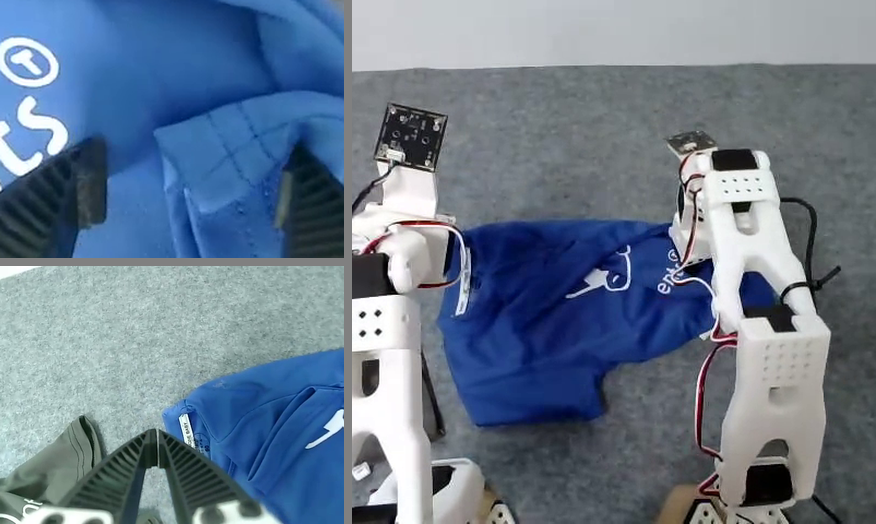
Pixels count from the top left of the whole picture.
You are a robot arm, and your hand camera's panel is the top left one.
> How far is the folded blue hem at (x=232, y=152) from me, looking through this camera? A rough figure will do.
The range from the camera to the folded blue hem at (x=232, y=152) is 12 centimetres.
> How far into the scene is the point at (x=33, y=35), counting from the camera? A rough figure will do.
The camera sees the point at (x=33, y=35) at a depth of 11 centimetres.
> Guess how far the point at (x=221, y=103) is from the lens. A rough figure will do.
As far as I can tell, the point at (x=221, y=103) is 12 centimetres from the camera.
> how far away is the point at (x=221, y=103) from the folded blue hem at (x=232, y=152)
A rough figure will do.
The distance separating the folded blue hem at (x=232, y=152) and the point at (x=221, y=103) is roughly 1 centimetre.
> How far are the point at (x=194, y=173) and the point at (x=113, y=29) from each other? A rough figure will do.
Straight-line distance, the point at (x=194, y=173) to the point at (x=113, y=29): 3 centimetres.
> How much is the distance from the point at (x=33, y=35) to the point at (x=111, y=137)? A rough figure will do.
The estimated distance from the point at (x=111, y=137) to the point at (x=33, y=35) is 3 centimetres.
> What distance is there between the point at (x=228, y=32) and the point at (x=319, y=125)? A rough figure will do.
A string stretched from the point at (x=228, y=32) to the point at (x=319, y=125) would measure 3 centimetres.
